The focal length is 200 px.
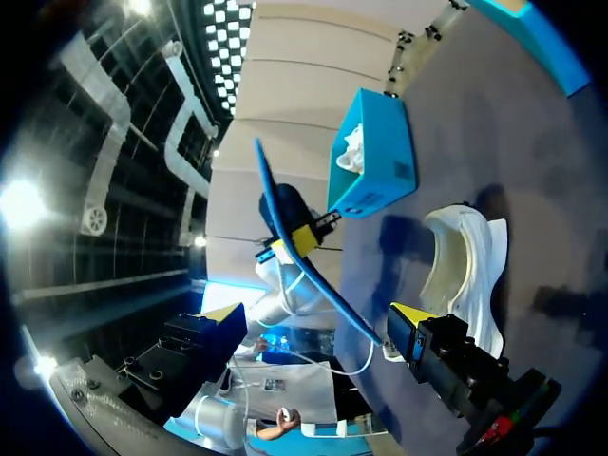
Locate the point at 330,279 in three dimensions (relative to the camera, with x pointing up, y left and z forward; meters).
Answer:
(-0.487, -0.130, 2.074)

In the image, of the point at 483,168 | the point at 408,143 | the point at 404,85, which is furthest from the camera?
the point at 404,85

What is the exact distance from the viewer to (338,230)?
2.004 m

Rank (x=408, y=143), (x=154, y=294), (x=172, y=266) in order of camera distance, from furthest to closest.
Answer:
(x=172, y=266)
(x=154, y=294)
(x=408, y=143)

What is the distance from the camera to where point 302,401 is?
2.288ft

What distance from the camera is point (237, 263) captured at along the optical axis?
76.06 inches

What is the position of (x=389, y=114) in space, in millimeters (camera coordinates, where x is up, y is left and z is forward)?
(321, -192, 446)

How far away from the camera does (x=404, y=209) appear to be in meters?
0.478

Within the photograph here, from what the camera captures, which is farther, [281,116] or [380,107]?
[281,116]

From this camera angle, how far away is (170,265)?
14.961 ft

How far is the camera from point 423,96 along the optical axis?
14.49 inches

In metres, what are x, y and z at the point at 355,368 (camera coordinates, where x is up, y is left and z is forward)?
(-0.502, -0.142, 0.617)

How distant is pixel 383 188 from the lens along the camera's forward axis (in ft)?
1.485

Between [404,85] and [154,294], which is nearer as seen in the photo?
[404,85]

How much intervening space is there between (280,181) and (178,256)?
494.7cm

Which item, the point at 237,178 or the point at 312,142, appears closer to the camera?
the point at 237,178

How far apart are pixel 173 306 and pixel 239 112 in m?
5.709

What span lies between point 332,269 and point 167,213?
485.0 cm

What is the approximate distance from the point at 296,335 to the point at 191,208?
4964mm

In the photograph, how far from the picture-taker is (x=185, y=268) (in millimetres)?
5183

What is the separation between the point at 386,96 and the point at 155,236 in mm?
5575

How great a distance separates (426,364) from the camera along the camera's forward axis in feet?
0.204

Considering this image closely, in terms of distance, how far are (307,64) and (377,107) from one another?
6.845 feet
